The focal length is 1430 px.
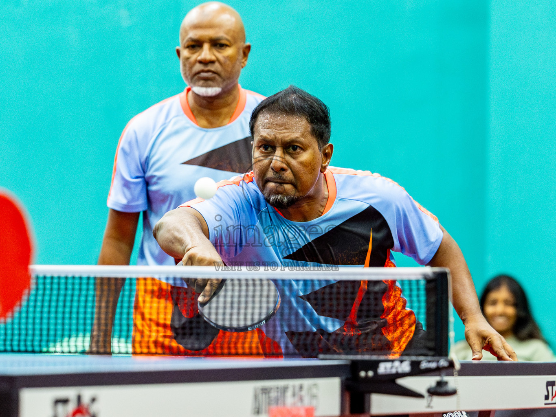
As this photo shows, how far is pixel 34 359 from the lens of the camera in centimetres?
303

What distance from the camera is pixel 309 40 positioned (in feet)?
34.6

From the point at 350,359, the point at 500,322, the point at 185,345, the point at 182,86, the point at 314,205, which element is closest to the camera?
the point at 350,359

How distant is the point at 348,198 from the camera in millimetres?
4938

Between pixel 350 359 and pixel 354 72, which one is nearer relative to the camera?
pixel 350 359

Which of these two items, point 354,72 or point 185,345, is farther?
point 354,72

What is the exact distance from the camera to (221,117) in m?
6.32

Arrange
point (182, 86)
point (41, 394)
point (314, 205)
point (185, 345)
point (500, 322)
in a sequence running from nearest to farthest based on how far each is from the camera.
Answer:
point (41, 394), point (185, 345), point (314, 205), point (500, 322), point (182, 86)

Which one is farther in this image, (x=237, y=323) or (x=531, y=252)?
(x=531, y=252)

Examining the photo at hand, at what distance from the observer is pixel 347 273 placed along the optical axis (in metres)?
3.21

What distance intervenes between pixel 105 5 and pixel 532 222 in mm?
3589

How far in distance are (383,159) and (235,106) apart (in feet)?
15.2

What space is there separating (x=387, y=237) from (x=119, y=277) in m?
1.37

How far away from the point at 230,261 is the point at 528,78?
6.44 meters

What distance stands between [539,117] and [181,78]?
2694 mm

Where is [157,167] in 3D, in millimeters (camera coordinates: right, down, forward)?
(-516, -175, 6105)

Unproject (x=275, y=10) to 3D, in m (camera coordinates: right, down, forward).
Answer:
(-0.02, -1.46, 10.50)

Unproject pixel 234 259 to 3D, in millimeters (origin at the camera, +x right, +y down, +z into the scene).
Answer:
(-146, 172, 4836)

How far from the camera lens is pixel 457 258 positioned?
503 centimetres

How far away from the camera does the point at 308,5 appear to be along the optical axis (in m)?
10.6

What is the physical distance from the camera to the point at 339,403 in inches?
118

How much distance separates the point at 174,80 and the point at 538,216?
292 cm

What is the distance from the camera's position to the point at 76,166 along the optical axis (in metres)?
10.1
